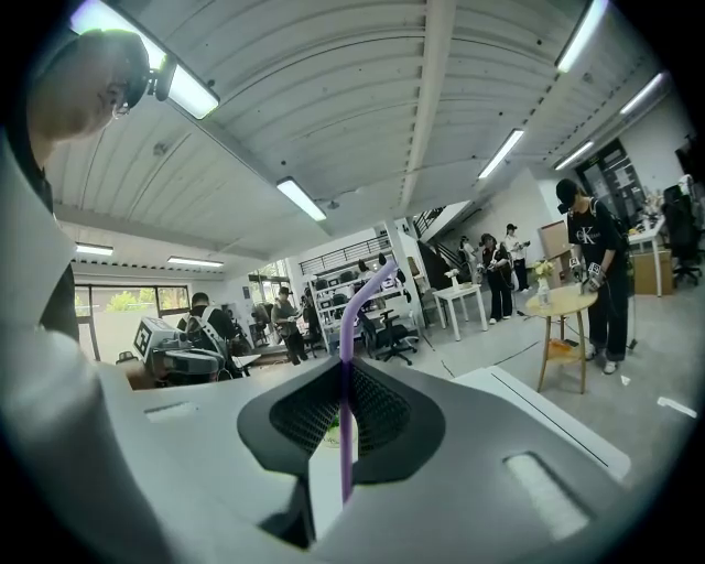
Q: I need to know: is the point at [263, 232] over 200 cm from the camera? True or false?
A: true
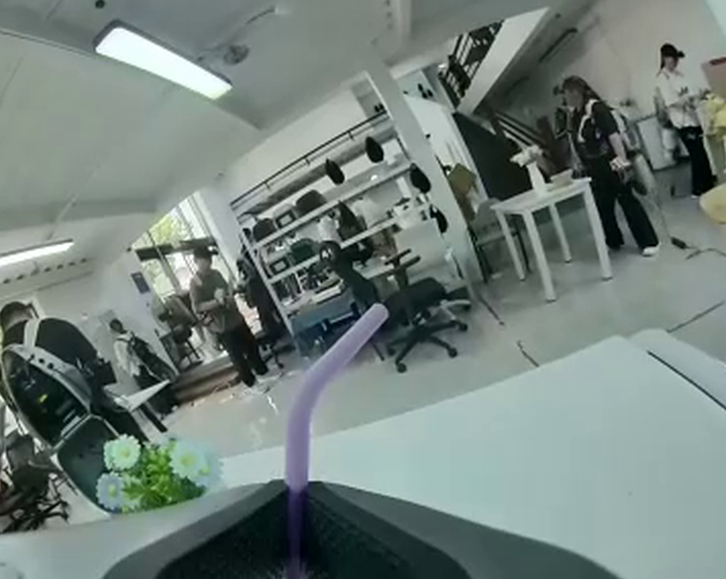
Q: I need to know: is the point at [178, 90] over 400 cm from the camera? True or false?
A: false
